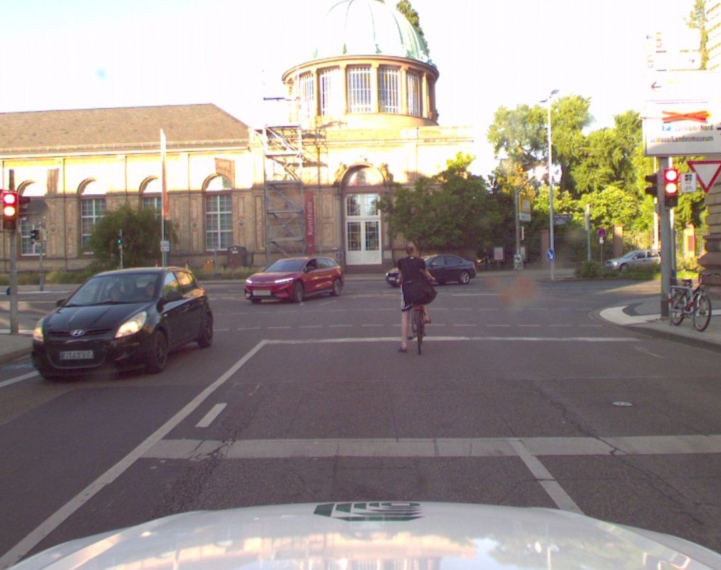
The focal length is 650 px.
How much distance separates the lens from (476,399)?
6.95m

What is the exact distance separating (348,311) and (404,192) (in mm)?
26726

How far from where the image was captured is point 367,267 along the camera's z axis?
47544 millimetres

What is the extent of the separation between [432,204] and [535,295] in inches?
798

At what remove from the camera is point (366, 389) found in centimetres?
760

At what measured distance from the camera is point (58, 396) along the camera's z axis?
759cm

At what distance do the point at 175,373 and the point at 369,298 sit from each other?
14747 mm

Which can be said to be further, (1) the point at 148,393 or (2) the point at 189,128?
(2) the point at 189,128

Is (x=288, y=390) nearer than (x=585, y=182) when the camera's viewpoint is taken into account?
Yes

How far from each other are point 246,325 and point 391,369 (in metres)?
6.97

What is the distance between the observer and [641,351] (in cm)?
1022

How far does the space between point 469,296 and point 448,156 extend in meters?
26.4

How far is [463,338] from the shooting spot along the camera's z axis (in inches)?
464

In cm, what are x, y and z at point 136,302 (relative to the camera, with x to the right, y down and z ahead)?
(-330, 24, 952)

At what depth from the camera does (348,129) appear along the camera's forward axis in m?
49.2

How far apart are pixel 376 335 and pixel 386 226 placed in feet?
116

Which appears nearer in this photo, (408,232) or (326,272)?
(326,272)

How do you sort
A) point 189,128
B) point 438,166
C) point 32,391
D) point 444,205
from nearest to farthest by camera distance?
point 32,391, point 444,205, point 438,166, point 189,128

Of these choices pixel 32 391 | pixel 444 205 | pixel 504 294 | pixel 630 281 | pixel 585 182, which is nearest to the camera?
pixel 32 391

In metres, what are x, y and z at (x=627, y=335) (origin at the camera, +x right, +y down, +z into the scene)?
(5.03, 0.94, 12.31)

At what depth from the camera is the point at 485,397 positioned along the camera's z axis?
7018mm

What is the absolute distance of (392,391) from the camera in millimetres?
7359

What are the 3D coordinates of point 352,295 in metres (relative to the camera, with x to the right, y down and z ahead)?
(-0.34, 0.37, 24.96)
